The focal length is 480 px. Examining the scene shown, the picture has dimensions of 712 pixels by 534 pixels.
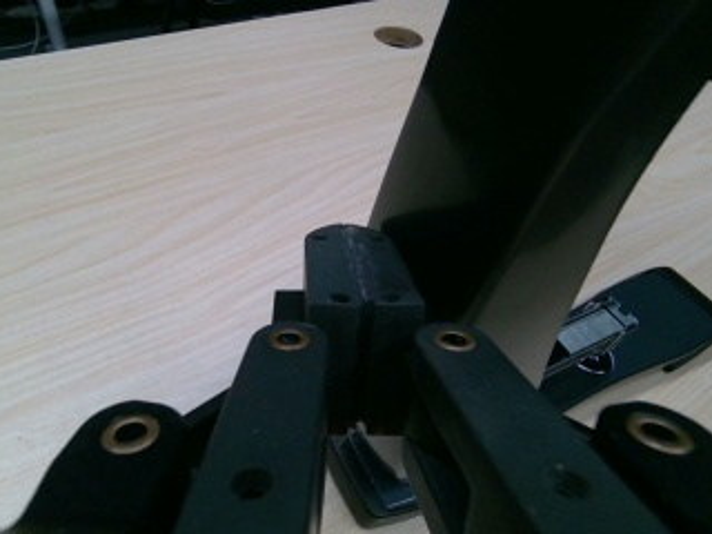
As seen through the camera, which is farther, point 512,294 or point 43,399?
point 43,399

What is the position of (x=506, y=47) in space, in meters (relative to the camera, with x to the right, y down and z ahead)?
(0.024, -0.035, 0.079)

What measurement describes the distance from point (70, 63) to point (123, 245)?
0.703ft

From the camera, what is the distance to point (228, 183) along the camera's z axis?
30.4 centimetres

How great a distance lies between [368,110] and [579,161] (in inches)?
12.79

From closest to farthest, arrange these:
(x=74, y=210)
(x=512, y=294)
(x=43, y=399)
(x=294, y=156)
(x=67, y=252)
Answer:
(x=512, y=294), (x=43, y=399), (x=67, y=252), (x=74, y=210), (x=294, y=156)

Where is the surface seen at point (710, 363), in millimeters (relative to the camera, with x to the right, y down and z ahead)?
(186, 51, 272)

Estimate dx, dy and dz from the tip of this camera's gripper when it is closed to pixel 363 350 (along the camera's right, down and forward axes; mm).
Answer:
(2, 13, -27)

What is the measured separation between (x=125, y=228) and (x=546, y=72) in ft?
0.820

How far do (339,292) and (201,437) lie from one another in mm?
33

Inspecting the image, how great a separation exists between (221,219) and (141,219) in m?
0.046

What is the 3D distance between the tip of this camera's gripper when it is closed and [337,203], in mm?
201

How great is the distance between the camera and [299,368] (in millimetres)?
68

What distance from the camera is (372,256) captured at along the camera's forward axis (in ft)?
0.323

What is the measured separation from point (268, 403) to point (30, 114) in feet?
1.180

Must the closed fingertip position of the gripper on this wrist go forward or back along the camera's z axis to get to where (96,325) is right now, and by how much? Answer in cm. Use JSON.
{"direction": "forward", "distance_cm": 11.2}

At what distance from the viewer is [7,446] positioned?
0.182 meters

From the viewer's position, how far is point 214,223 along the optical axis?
0.279 meters

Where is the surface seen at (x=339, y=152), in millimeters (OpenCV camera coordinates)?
(-13, -81, 343)

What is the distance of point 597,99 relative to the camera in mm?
73

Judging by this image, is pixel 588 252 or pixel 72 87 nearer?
pixel 588 252

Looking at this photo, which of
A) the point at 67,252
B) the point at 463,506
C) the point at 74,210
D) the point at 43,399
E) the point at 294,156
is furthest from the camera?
the point at 294,156

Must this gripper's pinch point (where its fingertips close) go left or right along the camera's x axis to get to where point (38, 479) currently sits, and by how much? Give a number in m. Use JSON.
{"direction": "left", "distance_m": 0.123}

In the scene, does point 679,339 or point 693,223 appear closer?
point 679,339

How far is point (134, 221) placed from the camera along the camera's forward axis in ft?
0.889

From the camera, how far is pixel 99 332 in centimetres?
22.2

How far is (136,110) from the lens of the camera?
0.341 meters
